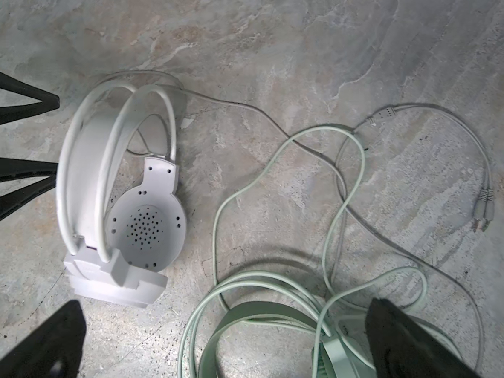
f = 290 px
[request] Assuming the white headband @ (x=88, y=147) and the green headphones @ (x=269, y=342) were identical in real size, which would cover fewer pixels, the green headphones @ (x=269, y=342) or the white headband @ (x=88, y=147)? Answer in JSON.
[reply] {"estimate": "the green headphones"}
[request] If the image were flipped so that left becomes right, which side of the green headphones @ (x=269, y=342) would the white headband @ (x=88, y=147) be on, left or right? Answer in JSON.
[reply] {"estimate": "right"}
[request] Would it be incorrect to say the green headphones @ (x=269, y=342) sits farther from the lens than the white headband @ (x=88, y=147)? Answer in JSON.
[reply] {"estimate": "no"}
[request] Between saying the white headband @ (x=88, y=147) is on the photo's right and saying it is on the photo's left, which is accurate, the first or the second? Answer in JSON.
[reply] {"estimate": "the second"}
